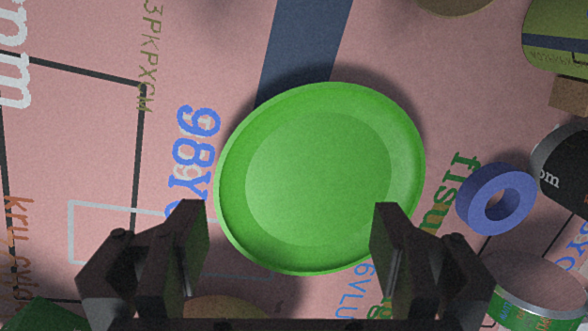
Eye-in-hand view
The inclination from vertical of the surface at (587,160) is 0°.
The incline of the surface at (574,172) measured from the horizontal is 90°.
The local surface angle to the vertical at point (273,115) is 66°.
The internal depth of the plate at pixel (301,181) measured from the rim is 1 cm.
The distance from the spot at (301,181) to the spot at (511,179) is 17 cm.
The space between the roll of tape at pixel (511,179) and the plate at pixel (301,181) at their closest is 4 cm.
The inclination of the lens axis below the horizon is 64°.
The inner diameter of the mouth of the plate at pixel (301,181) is 15 cm.
